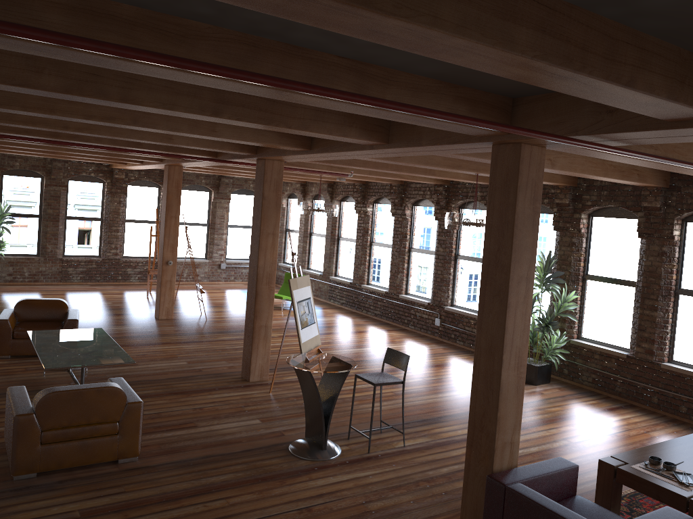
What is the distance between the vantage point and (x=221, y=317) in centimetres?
1259

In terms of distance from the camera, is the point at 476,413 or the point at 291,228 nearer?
the point at 476,413

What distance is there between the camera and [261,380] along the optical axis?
835 cm

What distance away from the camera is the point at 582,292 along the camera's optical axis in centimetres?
958

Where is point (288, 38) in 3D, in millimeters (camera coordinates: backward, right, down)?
(-3254, -314, -1052)

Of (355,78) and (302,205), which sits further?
(302,205)

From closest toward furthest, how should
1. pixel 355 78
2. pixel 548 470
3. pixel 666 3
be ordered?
pixel 666 3 < pixel 355 78 < pixel 548 470

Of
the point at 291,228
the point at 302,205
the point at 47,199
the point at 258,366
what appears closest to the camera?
the point at 258,366

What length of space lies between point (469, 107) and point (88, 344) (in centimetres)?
570

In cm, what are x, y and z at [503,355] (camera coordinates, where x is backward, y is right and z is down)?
(-453, 119, 93)

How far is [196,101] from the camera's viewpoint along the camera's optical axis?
4590 mm

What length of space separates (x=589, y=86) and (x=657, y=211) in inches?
254

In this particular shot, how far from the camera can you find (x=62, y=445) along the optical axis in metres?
5.20

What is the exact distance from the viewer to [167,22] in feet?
9.82

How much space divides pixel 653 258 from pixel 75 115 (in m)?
7.59

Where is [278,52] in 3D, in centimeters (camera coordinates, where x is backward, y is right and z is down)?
(-333, -38, -100)

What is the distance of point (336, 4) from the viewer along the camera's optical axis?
1.87 metres

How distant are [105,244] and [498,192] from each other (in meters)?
13.6

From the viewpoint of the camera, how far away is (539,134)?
3663 mm

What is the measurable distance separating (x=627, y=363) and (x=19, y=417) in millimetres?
7789

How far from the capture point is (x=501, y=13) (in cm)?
222

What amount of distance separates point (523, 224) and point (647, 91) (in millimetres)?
1871

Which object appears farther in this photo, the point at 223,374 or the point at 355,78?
the point at 223,374
